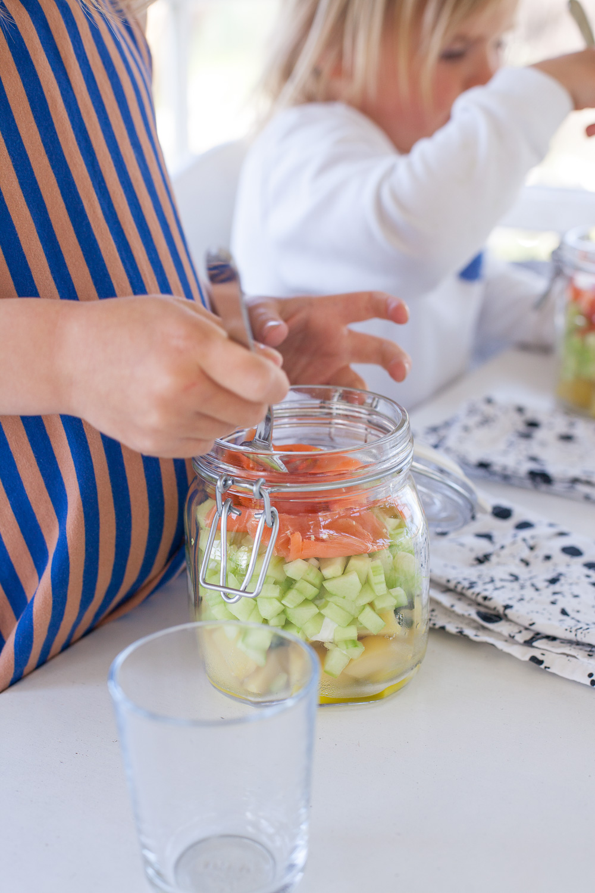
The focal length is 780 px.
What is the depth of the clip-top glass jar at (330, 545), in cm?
34.6
